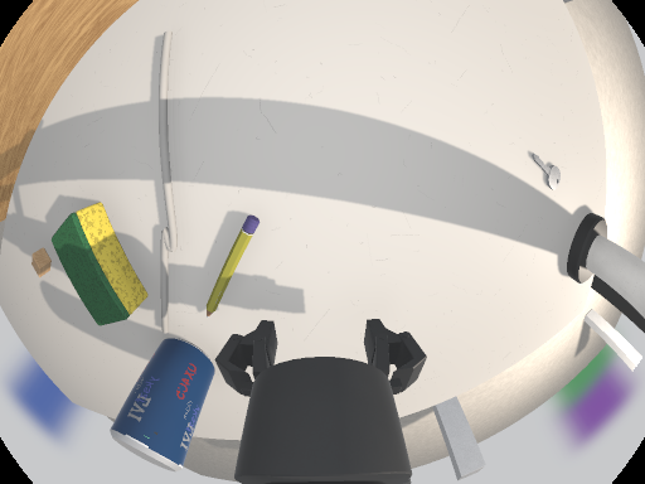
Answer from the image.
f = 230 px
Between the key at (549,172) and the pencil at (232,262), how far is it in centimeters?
The actual distance between the pencil at (232,262) and the key at (549,172) is close to 27.4 cm.
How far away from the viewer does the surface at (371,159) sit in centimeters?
The surface at (371,159) has a depth from the camera of 13.6 cm.
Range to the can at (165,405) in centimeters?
The scene depth at the can at (165,405) is 12.2 cm.
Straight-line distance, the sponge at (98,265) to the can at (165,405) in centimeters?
The estimated distance from the can at (165,405) to the sponge at (98,265) is 12.0 cm.
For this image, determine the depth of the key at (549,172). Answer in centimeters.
The distance from the camera to the key at (549,172) is 13.1 cm.
